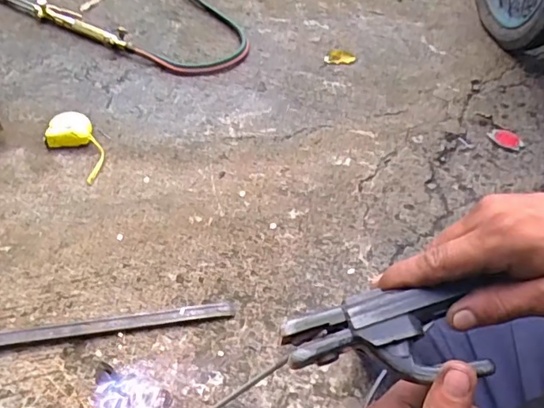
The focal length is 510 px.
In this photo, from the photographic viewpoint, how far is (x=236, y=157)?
3.497 feet

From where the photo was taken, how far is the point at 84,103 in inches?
47.42

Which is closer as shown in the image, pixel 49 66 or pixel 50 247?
pixel 50 247

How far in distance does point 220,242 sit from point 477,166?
58.9 cm

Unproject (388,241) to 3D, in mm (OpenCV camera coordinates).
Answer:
(207, 67, 909)

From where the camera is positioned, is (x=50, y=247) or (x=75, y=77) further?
(x=75, y=77)

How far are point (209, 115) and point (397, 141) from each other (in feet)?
1.42

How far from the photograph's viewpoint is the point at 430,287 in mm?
312

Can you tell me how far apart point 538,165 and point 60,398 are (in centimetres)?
104.2

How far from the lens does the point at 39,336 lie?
28.69 inches

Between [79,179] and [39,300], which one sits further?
[79,179]

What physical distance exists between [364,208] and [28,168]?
661 mm

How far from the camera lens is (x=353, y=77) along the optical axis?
1351 mm

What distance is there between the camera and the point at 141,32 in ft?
4.94

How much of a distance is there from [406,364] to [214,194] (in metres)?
0.72

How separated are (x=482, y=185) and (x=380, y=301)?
83.5cm

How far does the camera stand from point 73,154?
105.3cm

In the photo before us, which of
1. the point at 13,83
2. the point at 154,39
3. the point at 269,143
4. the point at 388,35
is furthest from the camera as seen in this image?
the point at 388,35

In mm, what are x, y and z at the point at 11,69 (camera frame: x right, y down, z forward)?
(-661, -342, 1302)

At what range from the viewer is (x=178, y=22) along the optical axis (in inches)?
60.46

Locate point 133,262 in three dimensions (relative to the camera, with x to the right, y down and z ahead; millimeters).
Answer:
(-229, 96, 848)

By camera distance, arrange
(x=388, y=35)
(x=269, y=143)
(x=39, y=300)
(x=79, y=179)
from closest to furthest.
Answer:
(x=39, y=300), (x=79, y=179), (x=269, y=143), (x=388, y=35)

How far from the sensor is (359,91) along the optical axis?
1.30 meters
